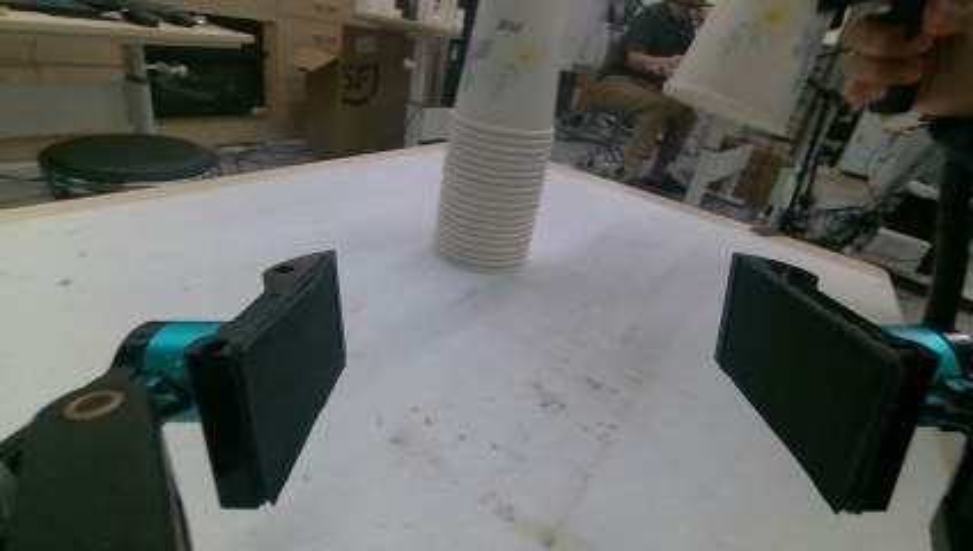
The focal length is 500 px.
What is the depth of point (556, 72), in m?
0.314
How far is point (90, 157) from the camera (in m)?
1.002
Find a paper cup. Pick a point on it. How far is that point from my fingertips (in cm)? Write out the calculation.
Where the fingertips would meet: pixel (529, 308), depth ≈ 11.4 cm
Paper cup: pixel (737, 79), depth ≈ 26.1 cm
Ahead = object depth - fingertip depth = 26.1 - 11.4 = 14.7 cm
Right of the fingertips ≈ 12.3 cm
Down from the fingertips ≈ -11.1 cm
Straight-line distance = √(ahead² + right² + down²) = √(14.7² + 12.3² + (-11.1)²) = 22.1 cm
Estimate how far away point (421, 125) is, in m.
2.339
